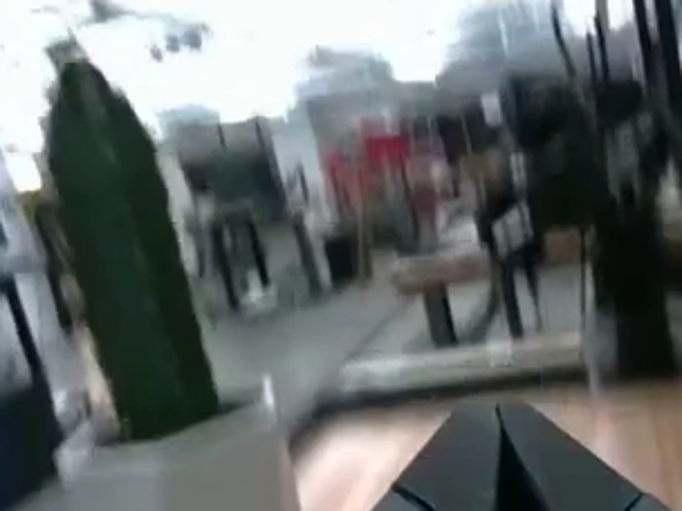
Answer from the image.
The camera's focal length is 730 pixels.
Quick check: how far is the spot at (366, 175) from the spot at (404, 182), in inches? 9.5 inches
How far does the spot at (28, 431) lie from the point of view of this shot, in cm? It's 324.4 centimetres away.
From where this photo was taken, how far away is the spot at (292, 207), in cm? Maybe 467.4 centimetres.
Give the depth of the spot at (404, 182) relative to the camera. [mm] Roughly 4518 millimetres from the viewpoint.
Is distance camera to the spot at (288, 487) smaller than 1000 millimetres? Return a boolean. true
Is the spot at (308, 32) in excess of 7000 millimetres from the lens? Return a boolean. false
